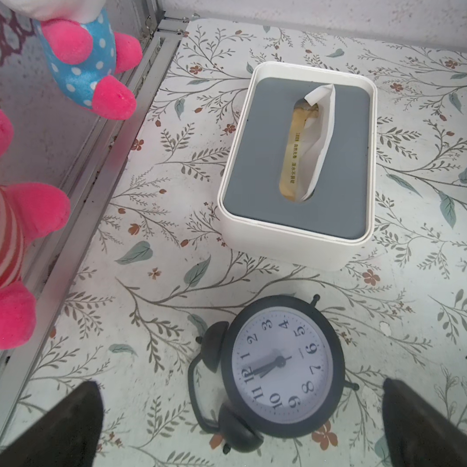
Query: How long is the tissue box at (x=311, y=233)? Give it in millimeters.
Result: About 182 millimeters, I think.
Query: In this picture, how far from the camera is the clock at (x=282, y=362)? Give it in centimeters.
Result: Depth: 20 centimeters.
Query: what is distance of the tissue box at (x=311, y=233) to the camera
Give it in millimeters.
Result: Depth: 215 millimeters.
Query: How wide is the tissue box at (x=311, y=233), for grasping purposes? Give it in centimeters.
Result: I'd estimate 12 centimeters.
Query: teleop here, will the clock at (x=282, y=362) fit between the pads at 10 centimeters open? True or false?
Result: true
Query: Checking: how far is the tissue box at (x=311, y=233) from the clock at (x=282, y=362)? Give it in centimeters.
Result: ~9 centimeters
